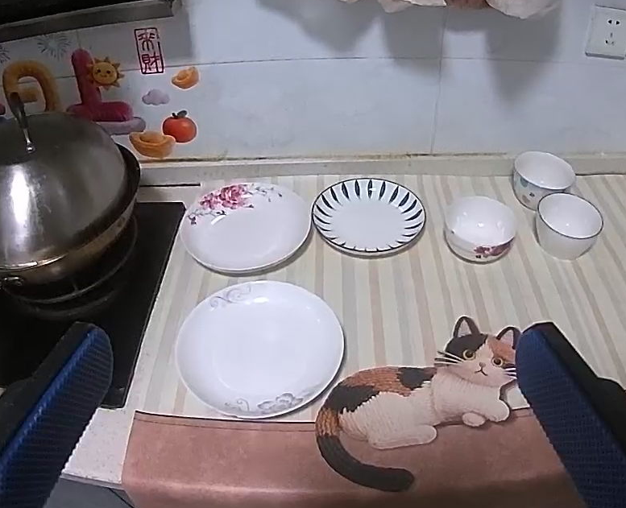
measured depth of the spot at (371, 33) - 0.696 m
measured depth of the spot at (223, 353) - 0.628 m
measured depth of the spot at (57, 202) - 0.551 m
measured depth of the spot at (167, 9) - 0.583 m
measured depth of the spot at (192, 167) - 0.869 m
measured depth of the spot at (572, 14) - 0.647 m
